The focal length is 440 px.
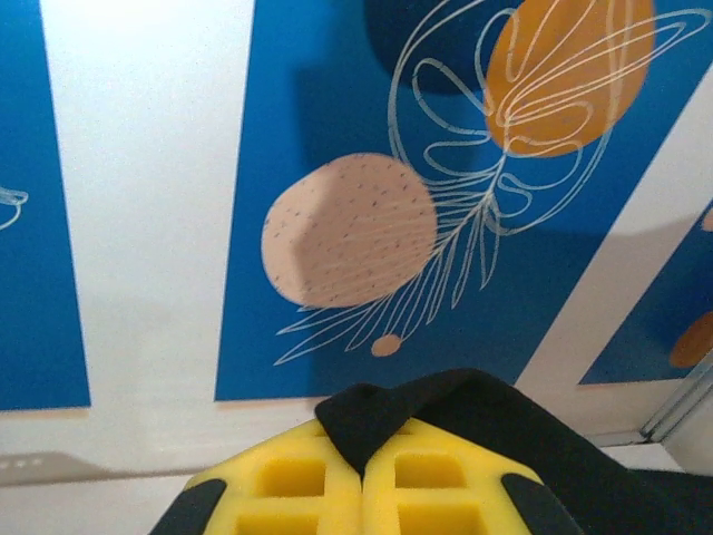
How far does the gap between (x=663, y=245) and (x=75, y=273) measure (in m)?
0.64

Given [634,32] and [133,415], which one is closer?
[634,32]

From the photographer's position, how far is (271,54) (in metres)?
0.31

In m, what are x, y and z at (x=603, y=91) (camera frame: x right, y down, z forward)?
(0.223, -0.158, 0.393)

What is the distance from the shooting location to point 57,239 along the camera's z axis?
1.130ft

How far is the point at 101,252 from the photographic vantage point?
14.18 inches

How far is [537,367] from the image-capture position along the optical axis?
24.52 inches

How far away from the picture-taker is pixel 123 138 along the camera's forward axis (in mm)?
315

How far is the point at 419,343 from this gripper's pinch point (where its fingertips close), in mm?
444

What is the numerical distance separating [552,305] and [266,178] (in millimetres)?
392

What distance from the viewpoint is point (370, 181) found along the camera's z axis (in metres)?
0.39

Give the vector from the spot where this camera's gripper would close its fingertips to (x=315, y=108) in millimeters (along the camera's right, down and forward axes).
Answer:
(-33, -157, 244)

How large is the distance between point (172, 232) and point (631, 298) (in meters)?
0.57

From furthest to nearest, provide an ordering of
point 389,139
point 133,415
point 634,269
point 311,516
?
1. point 634,269
2. point 133,415
3. point 389,139
4. point 311,516

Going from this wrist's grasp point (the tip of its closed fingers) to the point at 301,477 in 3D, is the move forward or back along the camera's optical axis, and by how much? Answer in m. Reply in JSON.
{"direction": "back", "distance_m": 0.020}

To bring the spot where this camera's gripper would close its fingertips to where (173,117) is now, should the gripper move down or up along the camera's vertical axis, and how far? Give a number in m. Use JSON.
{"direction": "up", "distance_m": 0.143}

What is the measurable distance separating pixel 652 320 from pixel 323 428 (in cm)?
70.3

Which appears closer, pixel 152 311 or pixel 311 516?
pixel 311 516

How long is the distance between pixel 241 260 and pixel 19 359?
22.5 centimetres

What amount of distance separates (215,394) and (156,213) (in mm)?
231

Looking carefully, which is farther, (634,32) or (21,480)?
(21,480)

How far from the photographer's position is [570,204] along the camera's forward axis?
1.514 feet

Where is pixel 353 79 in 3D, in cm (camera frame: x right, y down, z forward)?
(-0.3, -14.3, 33.3)

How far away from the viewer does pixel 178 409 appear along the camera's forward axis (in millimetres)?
490

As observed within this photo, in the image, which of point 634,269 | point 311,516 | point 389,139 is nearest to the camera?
point 311,516

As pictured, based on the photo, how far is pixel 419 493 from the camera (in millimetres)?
61

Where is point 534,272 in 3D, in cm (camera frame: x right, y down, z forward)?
(20.5, 0.7, 50.7)
